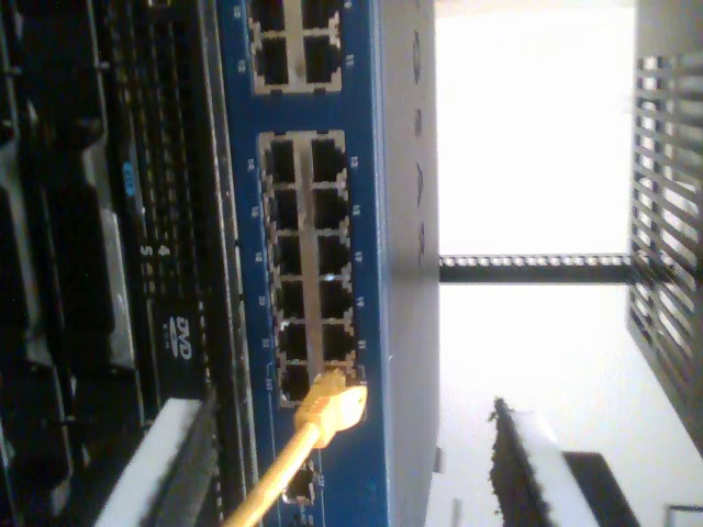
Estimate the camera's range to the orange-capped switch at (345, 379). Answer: There isn't an orange-capped switch in this view.
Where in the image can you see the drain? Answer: I can't see the drain here.
